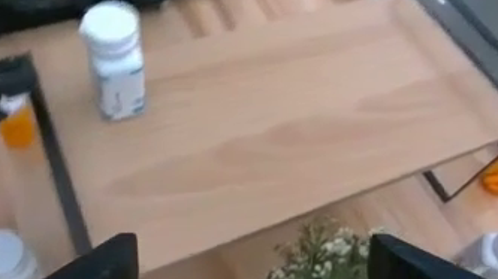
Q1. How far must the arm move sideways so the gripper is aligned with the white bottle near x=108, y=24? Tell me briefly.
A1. Maybe 8.3 centimetres left.

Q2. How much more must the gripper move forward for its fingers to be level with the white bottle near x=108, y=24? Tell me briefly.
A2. About 26.1 centimetres along the axis.

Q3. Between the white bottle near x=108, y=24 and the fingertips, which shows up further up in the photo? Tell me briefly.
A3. The white bottle near x=108, y=24 is further up in the photo.

